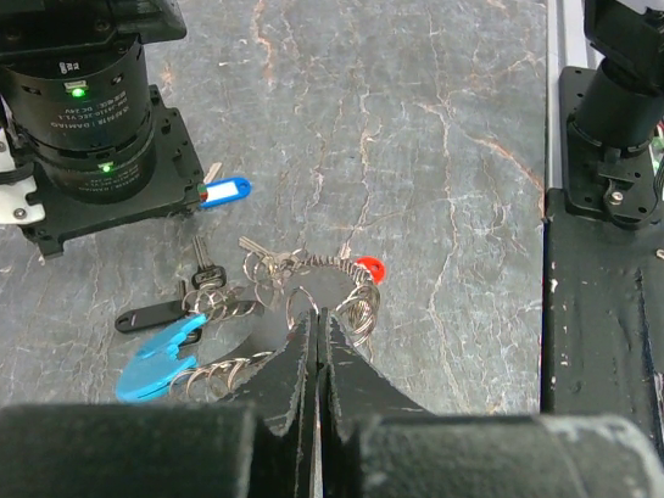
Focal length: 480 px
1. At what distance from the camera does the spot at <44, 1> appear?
Around 14.5 cm.
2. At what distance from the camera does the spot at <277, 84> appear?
Around 47.2 cm.
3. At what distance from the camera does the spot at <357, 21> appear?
Around 55.0 cm.
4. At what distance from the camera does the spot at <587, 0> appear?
Around 34.8 cm.
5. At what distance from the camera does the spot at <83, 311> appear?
Around 31.4 cm.
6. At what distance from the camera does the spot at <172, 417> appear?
Around 3.3 cm.
